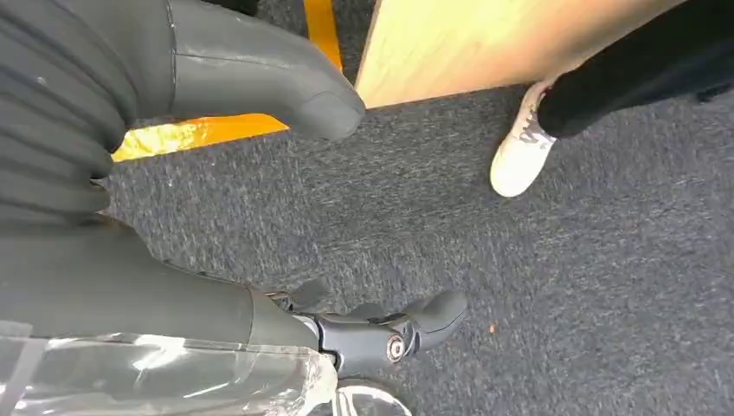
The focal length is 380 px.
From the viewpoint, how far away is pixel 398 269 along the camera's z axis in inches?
35.05

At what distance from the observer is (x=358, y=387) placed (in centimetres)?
85.9

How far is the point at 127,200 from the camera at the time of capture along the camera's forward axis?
809 millimetres

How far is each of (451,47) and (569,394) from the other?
2.930 feet

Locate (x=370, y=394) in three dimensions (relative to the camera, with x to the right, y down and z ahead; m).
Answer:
(0.006, 0.426, 0.863)

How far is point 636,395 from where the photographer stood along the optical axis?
0.971 meters

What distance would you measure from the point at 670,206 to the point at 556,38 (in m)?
0.640

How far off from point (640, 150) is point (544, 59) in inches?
17.09

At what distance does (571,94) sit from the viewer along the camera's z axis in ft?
2.479

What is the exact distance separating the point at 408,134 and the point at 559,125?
1.088ft

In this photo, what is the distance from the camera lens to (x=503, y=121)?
0.935 meters

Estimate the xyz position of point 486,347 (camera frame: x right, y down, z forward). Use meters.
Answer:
(0.294, 0.338, 0.919)

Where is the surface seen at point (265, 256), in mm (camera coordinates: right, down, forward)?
(-232, 103, 849)

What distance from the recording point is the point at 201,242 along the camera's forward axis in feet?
2.724

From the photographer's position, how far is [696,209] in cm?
100.1

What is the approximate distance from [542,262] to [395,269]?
0.377 metres

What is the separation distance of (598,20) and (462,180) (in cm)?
41.2

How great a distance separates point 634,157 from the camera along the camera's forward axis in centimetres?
98.2
